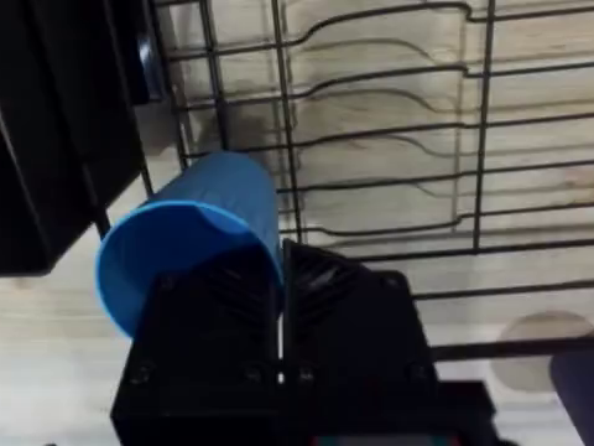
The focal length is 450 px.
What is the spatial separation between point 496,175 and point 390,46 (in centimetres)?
10.6

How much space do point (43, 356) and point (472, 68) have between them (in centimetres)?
37.0

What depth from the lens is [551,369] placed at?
13.95 inches

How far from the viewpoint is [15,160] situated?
0.483 ft

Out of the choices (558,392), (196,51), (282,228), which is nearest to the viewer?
(196,51)

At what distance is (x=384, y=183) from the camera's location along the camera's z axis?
0.29 meters

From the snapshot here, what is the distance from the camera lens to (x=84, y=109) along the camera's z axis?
7.29 inches

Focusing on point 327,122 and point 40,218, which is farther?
point 327,122

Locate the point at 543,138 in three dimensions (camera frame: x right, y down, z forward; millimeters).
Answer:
(149, -51, 280)

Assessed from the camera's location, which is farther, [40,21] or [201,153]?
[201,153]

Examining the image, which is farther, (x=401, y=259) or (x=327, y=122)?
(x=401, y=259)

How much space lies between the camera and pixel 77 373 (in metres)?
0.36

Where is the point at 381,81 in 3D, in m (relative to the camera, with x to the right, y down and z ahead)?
(0.049, -0.083, 0.265)

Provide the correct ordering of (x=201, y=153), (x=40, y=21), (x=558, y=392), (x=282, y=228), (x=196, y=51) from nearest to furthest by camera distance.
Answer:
(x=40, y=21), (x=196, y=51), (x=201, y=153), (x=282, y=228), (x=558, y=392)

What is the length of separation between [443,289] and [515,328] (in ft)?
0.22

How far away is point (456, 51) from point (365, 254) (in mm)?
138

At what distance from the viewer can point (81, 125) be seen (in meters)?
0.18

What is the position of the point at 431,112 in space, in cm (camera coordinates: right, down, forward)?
(8.0, -6.6, 27.3)

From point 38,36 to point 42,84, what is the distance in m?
0.02

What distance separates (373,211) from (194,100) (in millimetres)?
133

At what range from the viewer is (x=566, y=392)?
0.33 meters

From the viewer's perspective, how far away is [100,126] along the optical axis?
0.20 meters

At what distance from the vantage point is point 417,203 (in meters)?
0.30
